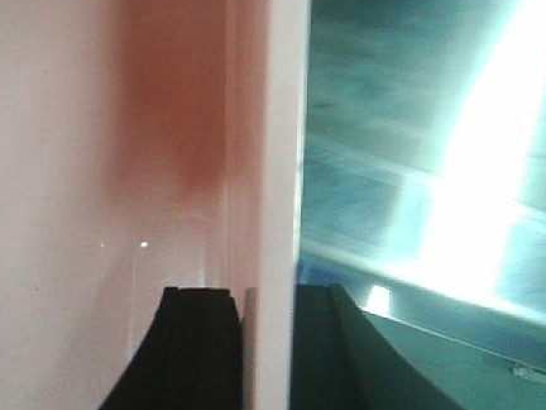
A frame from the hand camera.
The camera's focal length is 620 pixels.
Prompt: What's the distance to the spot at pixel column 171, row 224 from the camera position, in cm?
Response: 19

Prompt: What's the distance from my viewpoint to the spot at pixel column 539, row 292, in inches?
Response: 9

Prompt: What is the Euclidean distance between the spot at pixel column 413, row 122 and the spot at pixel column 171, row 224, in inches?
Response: 4

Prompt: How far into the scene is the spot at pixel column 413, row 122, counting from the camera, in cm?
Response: 25

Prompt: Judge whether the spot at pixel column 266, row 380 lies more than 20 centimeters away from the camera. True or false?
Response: false

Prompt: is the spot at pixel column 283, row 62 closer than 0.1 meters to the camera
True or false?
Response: true

